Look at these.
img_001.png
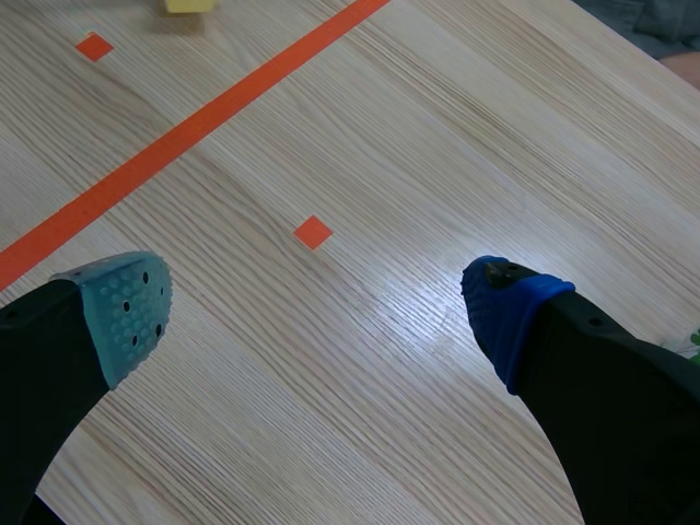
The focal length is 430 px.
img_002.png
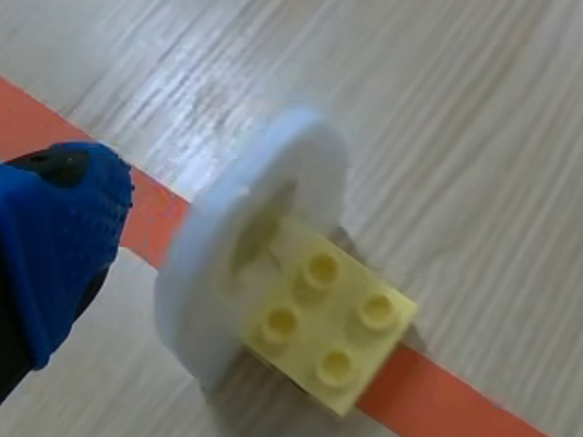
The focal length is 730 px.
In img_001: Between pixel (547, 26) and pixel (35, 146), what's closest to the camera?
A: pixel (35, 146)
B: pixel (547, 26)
A
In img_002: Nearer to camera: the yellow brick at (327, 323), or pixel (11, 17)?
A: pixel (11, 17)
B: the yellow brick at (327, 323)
B
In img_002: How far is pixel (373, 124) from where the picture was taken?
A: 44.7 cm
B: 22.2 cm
B
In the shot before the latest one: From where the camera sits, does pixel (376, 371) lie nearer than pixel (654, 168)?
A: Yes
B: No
A
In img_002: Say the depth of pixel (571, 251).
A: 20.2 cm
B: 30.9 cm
A
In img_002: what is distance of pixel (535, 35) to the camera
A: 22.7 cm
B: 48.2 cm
A
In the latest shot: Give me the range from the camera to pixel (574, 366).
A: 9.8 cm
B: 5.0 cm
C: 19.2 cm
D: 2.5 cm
C
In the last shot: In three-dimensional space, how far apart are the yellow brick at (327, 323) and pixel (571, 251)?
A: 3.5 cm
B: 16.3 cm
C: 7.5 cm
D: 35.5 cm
C
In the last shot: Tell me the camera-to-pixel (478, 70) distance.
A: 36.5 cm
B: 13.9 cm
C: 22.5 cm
C
